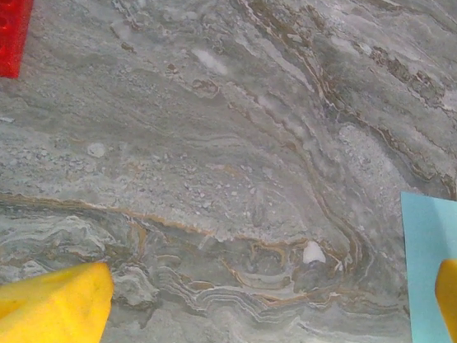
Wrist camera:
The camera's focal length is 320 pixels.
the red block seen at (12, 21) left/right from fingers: Left: 0.159 m.
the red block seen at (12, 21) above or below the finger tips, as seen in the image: Above.
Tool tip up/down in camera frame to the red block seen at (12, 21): Up.
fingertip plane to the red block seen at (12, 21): 0.141 m.
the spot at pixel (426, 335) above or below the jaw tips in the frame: Below.
